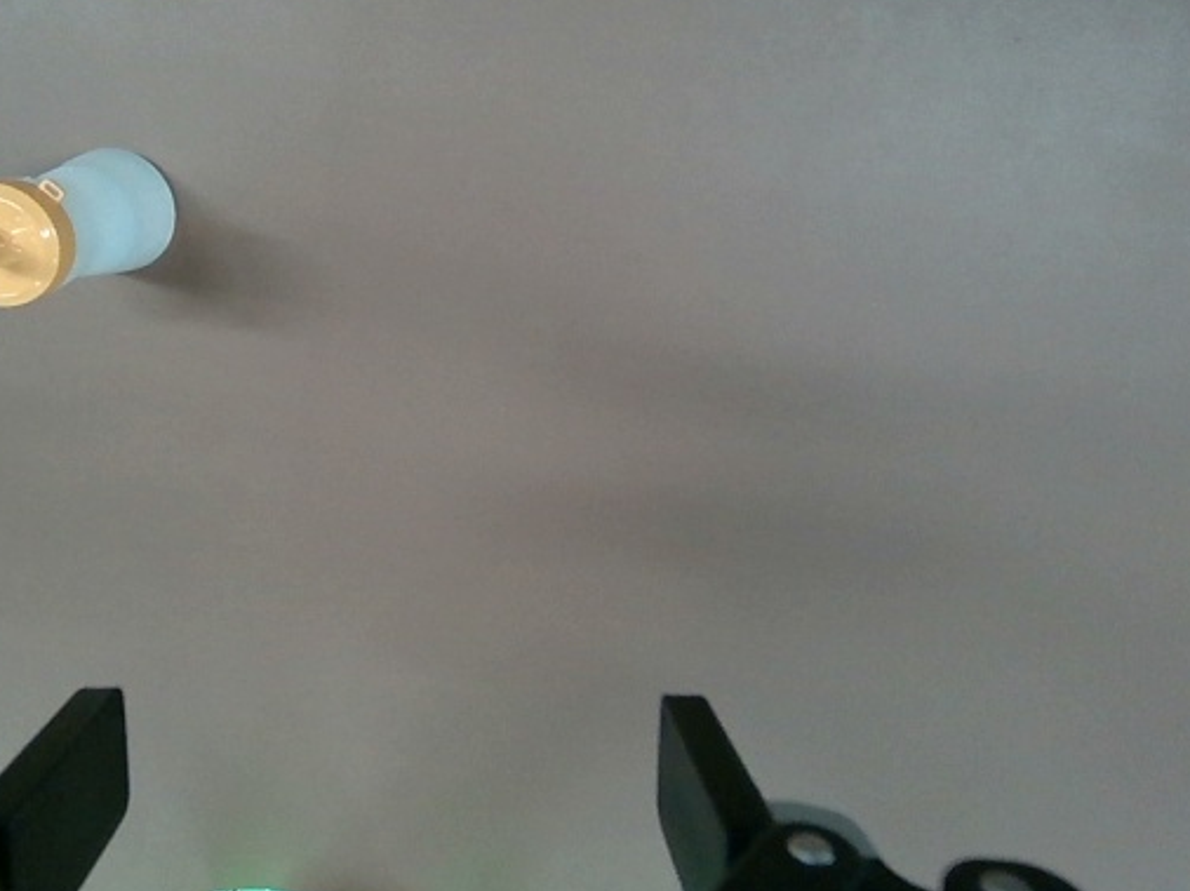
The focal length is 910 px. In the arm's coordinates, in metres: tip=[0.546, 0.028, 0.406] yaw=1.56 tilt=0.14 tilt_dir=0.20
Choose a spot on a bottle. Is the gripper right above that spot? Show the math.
Bottle: pixel (55, 233)
Where the gripper would land: (415, 314)
Offset right in the image ≈ -0.150 m
Offset up in the image ≈ 0.065 m
Image right, in the arm's axes = (cos(yaw), sin(yaw)) = (cos(1.56), sin(1.56)) = (0.011, 1.000)
Image up, in the arm's axes = (-sin(yaw), cos(yaw)) = (-1.000, 0.011)
Move = offset right × image right + offset up × image up = -0.150 × (0.011, 1.000) + 0.065 × (-1.000, 0.011) = (-0.067, -0.149) m
Target = tip + move = (0.546, 0.028) + (-0.067, -0.149) = (0.479, -0.121) m
Distance to move = √((-0.067)² + (-0.149)²) = 0.163 m
Lined up (within 0.02 m)? 0.163 ≥ 0.02, so no
